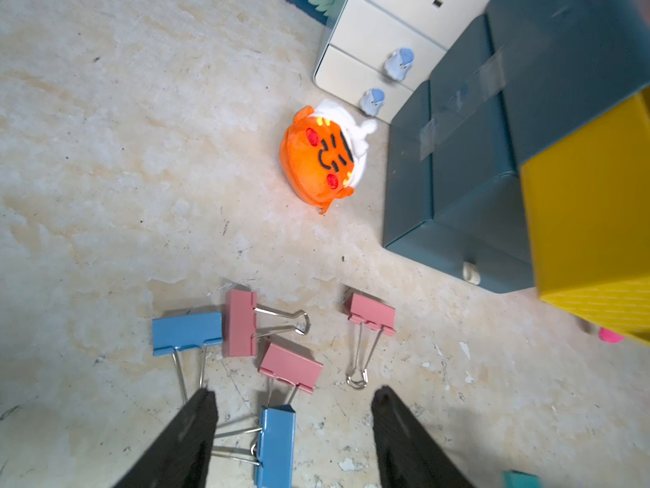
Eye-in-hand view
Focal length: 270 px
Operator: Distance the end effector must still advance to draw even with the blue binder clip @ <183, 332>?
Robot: That'd be 3.8 in.
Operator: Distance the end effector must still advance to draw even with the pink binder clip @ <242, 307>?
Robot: That'd be 4.8 in.
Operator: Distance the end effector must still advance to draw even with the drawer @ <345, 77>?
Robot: That'd be 14.3 in.
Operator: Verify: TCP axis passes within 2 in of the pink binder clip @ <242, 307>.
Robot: no
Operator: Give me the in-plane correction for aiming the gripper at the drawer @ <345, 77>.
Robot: Adjust 2.4 in right and 4.4 in up.
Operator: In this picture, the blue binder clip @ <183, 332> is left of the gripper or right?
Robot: Left, judging by the image.
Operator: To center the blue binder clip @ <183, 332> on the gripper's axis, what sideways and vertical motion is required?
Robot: Move 3.6 in left and 2.5 in down.
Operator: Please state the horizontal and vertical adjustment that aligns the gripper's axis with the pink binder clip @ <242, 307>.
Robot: Shift 1.9 in left and 2.4 in down.
